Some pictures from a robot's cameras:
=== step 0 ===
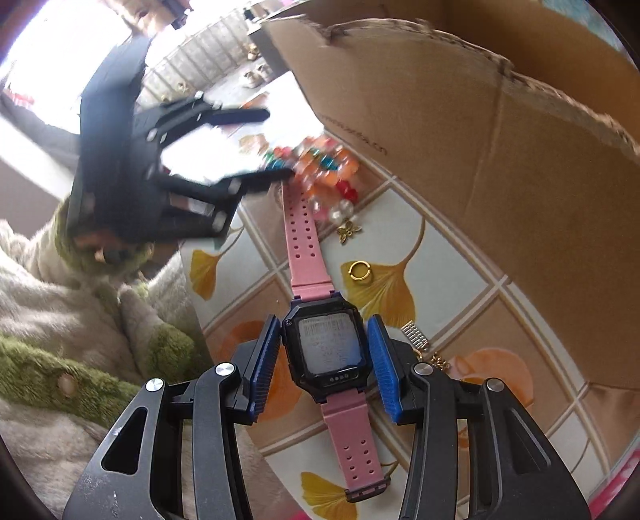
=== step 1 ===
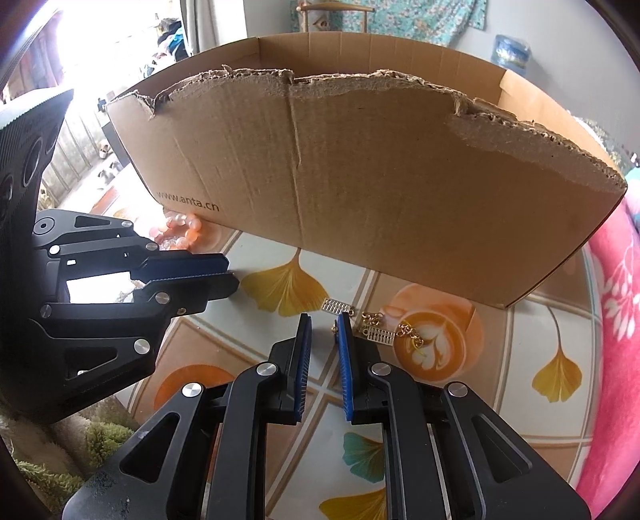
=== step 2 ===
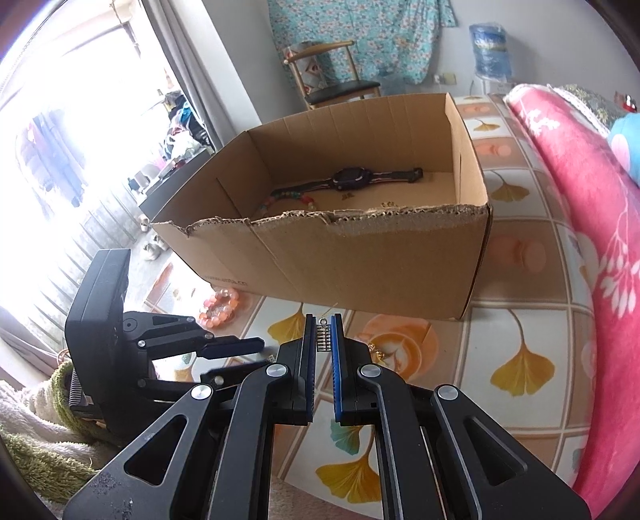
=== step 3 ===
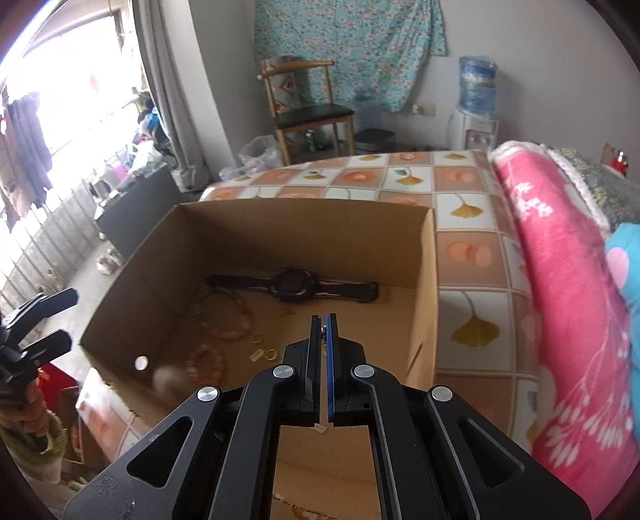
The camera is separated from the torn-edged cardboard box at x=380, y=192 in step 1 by 9.6 cm.
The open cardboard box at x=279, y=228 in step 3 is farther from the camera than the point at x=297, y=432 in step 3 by 7.6 cm.
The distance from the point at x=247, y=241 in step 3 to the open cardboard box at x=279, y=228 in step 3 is 5.8 cm.
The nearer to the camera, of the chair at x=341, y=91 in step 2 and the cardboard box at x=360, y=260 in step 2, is the cardboard box.
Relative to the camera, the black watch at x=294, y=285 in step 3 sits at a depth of 27.9 cm.
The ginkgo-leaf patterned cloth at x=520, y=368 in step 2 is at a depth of 12.4 cm.
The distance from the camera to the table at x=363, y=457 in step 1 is 9.1 cm.
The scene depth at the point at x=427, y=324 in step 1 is 12.9 cm.
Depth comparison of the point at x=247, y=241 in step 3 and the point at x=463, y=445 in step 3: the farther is the point at x=247, y=241 in step 3.
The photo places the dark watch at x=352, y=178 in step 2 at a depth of 31.4 cm.
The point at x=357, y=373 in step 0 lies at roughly 12.0 cm from the camera.
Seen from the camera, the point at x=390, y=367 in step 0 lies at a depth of 8.6 cm.
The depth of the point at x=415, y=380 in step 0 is 7.5 cm.
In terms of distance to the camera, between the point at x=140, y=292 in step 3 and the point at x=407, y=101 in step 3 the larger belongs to the point at x=407, y=101 in step 3.
